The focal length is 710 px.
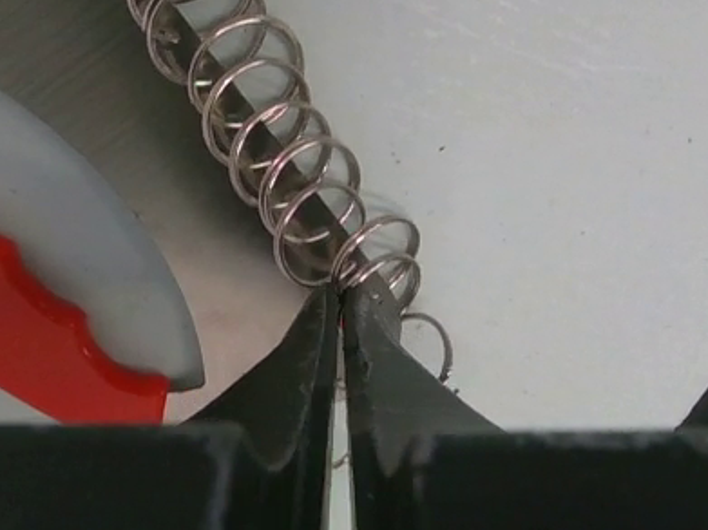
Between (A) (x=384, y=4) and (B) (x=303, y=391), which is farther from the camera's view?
(A) (x=384, y=4)

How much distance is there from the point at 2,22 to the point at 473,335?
0.121 m

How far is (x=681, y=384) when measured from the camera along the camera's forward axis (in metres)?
0.188

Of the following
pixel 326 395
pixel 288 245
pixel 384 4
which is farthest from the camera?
pixel 288 245

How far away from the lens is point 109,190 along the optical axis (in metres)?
0.144

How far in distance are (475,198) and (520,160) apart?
13 millimetres

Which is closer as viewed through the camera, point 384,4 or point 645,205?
point 384,4

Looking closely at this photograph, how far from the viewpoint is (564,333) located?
175 mm

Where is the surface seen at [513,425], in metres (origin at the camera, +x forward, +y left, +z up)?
(0.188, -0.042, -0.042)

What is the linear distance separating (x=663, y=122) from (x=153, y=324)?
12.1 cm

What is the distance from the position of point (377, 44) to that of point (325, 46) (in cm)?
1.0

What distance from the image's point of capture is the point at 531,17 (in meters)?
0.136

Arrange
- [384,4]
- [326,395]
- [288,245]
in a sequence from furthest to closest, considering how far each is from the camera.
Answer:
[288,245], [384,4], [326,395]

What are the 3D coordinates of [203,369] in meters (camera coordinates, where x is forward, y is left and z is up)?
(0.168, 0.035, -0.025)

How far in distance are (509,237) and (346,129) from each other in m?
0.046

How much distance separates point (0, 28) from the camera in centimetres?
12.6

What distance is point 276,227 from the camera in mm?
147

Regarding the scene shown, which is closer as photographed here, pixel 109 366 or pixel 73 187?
pixel 73 187

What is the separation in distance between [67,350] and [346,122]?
0.263 feet

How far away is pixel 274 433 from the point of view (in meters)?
0.078

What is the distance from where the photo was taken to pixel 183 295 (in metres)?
0.158

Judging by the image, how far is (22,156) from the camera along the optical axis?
0.139m

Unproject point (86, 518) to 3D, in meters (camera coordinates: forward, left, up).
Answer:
(0.033, 0.012, -0.012)
